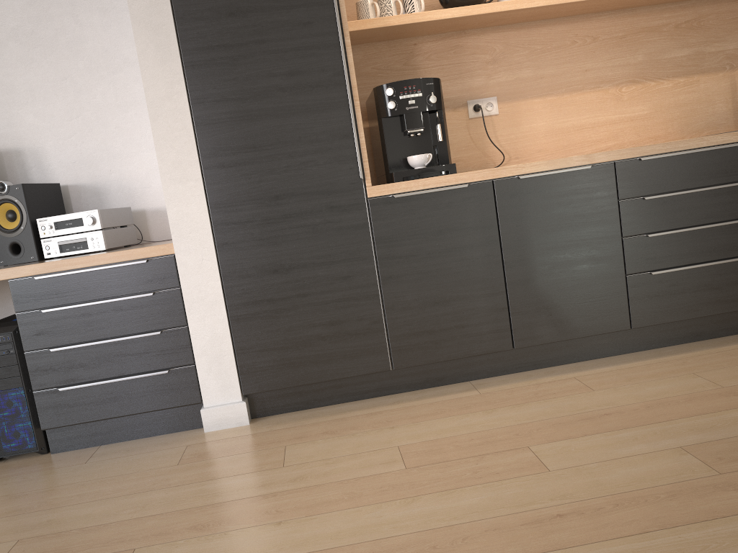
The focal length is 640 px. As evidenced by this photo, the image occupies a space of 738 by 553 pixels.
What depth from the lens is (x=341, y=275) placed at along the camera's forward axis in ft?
8.19

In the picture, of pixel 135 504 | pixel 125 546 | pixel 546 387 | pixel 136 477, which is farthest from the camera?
pixel 546 387

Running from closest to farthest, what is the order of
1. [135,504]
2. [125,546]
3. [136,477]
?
1. [125,546]
2. [135,504]
3. [136,477]

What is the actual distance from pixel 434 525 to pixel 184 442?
1213 mm

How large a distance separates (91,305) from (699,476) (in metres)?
2.09

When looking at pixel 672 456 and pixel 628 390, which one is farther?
pixel 628 390

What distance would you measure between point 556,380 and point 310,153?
129 cm

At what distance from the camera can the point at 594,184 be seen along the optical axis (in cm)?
255

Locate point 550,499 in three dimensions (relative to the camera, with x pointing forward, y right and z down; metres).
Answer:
(1.60, 0.46, 0.56)

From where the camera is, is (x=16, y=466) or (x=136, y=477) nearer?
(x=136, y=477)

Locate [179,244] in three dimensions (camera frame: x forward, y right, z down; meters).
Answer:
(2.42, -0.72, -0.12)

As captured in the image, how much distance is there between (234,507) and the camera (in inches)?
71.7

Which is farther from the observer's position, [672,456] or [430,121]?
[430,121]

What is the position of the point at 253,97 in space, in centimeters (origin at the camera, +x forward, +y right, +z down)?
(239, -43, -67)

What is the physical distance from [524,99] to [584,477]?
1.96 m

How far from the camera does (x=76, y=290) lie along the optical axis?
2.41 m

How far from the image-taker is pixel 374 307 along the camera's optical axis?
2.52 metres

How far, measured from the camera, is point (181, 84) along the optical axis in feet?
7.74

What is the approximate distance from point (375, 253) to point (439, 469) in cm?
95

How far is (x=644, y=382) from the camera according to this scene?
2321 mm

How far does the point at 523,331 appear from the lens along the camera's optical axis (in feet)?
8.49

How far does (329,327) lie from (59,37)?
1.80 metres

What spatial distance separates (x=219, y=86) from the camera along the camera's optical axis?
237 centimetres
